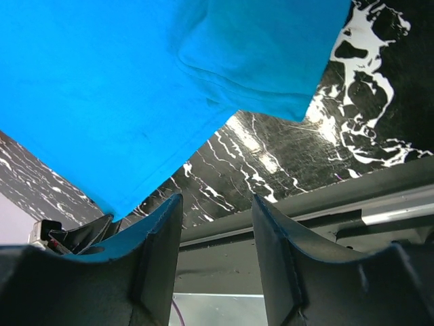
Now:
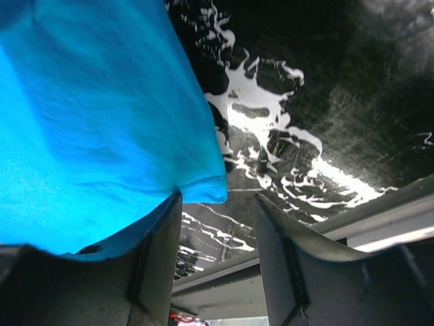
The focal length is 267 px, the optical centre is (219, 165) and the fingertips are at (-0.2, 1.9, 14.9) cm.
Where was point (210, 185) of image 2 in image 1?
[296, 102]
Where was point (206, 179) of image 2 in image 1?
[296, 95]
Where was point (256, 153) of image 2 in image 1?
[336, 92]
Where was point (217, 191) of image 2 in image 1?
[299, 109]
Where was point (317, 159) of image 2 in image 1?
[381, 109]
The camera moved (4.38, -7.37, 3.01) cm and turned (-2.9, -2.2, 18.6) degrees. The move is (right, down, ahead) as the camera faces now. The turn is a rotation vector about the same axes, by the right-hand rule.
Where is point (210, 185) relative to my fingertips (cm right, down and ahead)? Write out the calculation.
Same point in image 1: (296, 102)
Lens distortion: small
Corrected for the turn = (296, 102) rotated by (2.9, 2.2, -18.6) degrees = (281, 63)
Parallax in y = 63 - 185 = -122 px
Pixels from centre = 63 - 165 = -102 px
Depth = (focal length · move down - pixels from centre · move ahead) / parallax = (267 · (-7.37) - (-102) · 3.01) / (-122) = (-1967.79 - (-307.02)) / (-122) = -1660.77 / (-122) = 13.6 cm
Right of the camera = (x - centre x) · depth / focal length = (210 - 219) · 13.6 / 267 = -0.5 cm
Down from the camera = (y - centre y) · depth / focal length = (185 - 165) · 13.6 / 267 = 1.0 cm
Offset = (right, down, depth) - fingertips = (-0.5, 1.0, 13.6) - (-0.2, 1.9, 14.9) = (-0.3, -0.9, -1.3) cm
Would the fingertips close on that exact spot? maybe
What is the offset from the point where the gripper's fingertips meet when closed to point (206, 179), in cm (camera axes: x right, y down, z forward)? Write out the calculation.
Same point in image 1: (296, 95)
Lens distortion: small
Corrected for the turn = (296, 95) rotated by (2.9, 2.2, -18.6) degrees = (279, 56)
Parallax in y = 56 - 179 = -123 px
Pixels from centre = 56 - 165 = -109 px
Depth = (focal length · move down - pixels from centre · move ahead) / parallax = (267 · (-7.37) - (-109) · 3.01) / (-123) = (-1967.79 - (-328.09)) / (-123) = -1639.7 / (-123) = 13.3 cm
Right of the camera = (x - centre x) · depth / focal length = (206 - 219) · 13.3 / 267 = -0.6 cm
Down from the camera = (y - centre y) · depth / focal length = (179 - 165) · 13.3 / 267 = 0.7 cm
Offset = (right, down, depth) - fingertips = (-0.6, 0.7, 13.3) - (-0.2, 1.9, 14.9) = (-0.4, -1.2, -1.6) cm
Would the fingertips close on that exact spot? no
